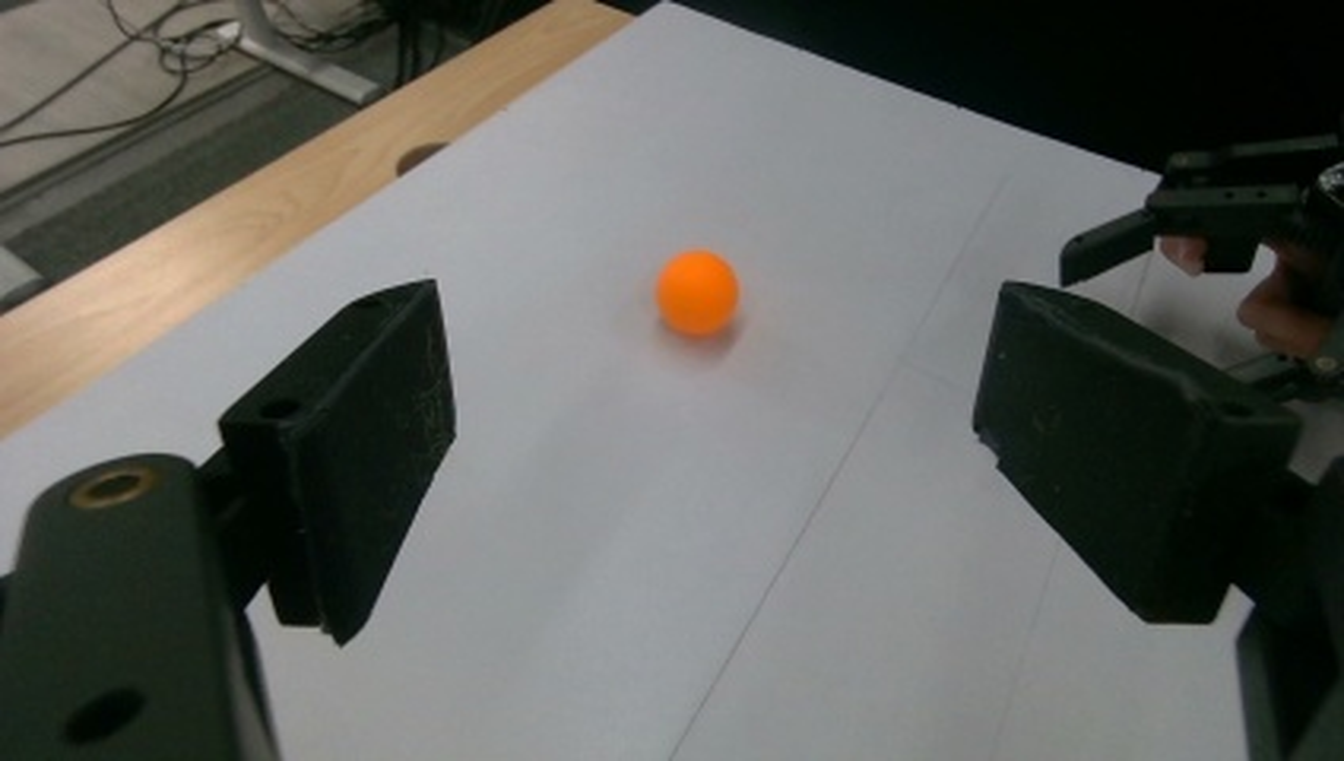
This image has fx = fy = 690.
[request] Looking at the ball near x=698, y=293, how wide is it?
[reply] Somewhere near 3.7cm.
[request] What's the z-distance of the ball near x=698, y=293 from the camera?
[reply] 31.6cm.
